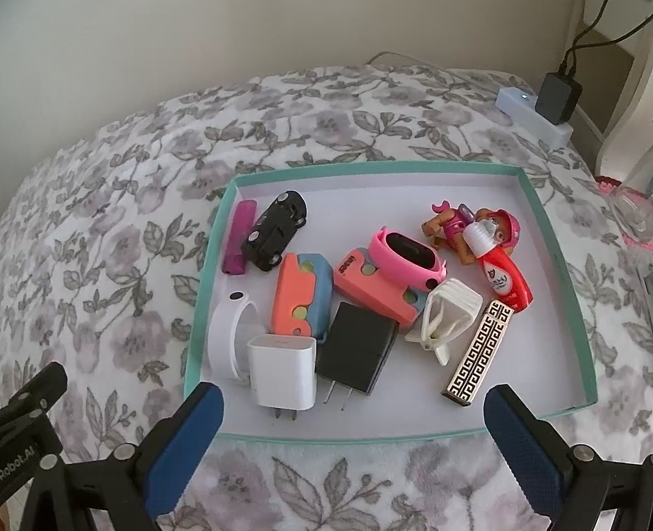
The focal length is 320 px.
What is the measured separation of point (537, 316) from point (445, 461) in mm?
137

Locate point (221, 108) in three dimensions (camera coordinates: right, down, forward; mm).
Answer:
(-176, -260, 454)

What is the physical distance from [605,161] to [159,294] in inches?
22.30

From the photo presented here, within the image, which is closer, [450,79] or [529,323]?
[529,323]

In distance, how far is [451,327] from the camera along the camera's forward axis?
0.181m

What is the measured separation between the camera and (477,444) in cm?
17.3

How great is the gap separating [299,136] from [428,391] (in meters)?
0.317

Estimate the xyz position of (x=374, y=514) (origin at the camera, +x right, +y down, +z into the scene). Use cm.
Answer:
(2.9, 16.5, 16.0)

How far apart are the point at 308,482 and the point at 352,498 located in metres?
0.032

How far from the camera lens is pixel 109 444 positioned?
204 mm

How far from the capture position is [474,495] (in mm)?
154

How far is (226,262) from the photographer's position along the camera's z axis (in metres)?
0.269

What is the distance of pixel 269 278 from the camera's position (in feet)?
0.873

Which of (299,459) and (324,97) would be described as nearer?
(299,459)

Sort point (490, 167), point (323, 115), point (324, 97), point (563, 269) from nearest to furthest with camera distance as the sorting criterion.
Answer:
point (563, 269), point (490, 167), point (323, 115), point (324, 97)

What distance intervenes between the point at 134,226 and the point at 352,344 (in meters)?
0.312

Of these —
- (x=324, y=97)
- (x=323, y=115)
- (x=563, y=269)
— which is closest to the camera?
(x=563, y=269)

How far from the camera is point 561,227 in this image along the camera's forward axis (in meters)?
0.257

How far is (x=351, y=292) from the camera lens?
231 millimetres

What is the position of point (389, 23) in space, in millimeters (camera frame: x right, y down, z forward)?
(98, -432, 427)

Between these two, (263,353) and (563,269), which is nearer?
(263,353)

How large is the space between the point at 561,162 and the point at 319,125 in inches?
12.52

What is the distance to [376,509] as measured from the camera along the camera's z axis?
0.162 m
